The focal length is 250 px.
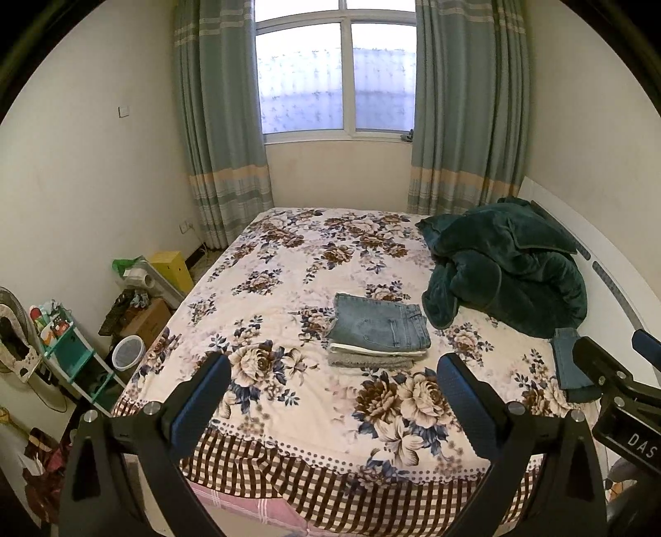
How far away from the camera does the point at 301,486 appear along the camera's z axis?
480mm

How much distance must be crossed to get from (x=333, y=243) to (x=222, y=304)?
27.07 inches

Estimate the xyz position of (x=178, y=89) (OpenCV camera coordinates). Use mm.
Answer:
(-1287, -1601, 1370)

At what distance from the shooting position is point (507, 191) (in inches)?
58.23

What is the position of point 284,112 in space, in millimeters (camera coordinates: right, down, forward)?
(-389, -1374, 1723)

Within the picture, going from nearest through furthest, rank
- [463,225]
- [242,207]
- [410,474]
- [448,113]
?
[410,474]
[463,225]
[448,113]
[242,207]

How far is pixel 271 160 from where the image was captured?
1.865 m

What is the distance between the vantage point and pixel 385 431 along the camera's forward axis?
1.998ft

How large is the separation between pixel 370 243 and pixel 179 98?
1.987 metres

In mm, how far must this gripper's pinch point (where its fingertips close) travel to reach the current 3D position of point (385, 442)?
626

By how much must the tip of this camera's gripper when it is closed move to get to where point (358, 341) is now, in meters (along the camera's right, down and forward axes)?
(0.079, 0.146, 0.597)

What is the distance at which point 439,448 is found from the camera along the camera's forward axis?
1.788 ft

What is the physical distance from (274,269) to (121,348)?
1.108m

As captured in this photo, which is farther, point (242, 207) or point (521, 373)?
point (242, 207)

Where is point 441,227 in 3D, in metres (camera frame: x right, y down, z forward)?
(0.598, -0.288, 1.275)

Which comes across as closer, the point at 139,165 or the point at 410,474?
the point at 410,474

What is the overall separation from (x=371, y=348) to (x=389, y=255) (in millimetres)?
689

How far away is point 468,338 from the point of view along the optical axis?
0.857 meters

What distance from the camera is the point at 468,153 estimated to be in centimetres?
145.5

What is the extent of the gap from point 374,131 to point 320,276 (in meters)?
1.318

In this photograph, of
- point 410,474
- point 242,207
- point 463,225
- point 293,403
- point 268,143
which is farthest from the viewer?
point 242,207

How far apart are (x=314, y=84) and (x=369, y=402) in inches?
83.03

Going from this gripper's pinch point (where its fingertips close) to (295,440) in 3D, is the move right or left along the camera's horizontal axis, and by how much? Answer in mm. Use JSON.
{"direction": "left", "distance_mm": 100}

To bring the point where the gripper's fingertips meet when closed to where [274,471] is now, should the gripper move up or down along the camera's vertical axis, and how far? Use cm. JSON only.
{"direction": "down", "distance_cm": 45.9}

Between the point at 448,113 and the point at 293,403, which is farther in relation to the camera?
the point at 448,113

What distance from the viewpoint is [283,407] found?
674 millimetres

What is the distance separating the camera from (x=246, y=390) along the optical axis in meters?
0.715
